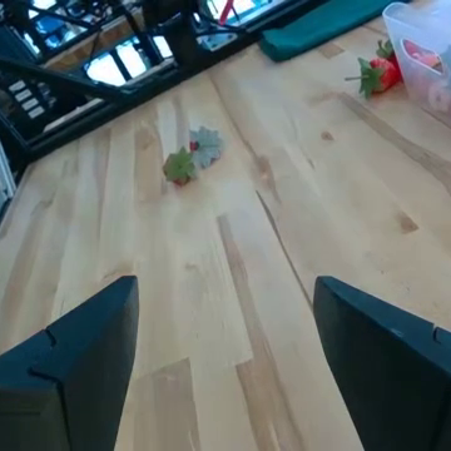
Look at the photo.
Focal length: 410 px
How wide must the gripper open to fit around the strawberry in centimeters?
3.3 cm
